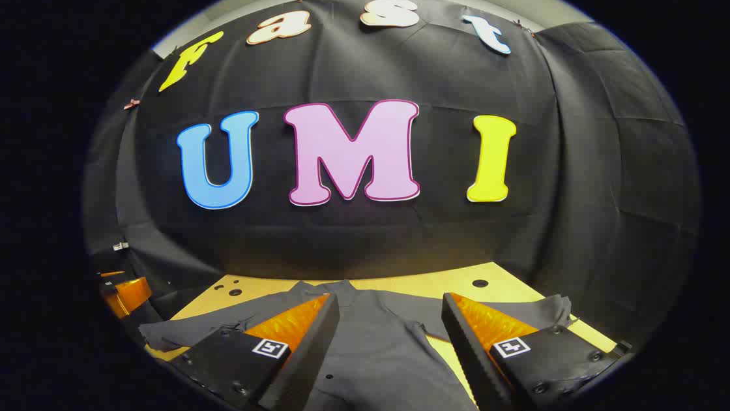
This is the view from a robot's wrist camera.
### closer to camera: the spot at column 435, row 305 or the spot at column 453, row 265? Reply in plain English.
The nearer one is the spot at column 435, row 305.

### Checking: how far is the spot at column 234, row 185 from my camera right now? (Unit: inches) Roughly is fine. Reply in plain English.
Its depth is about 20 in.

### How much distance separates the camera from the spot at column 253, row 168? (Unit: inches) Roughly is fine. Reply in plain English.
The spot at column 253, row 168 sits about 20 in away.

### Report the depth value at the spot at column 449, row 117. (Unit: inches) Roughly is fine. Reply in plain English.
The spot at column 449, row 117 sits about 18 in away.

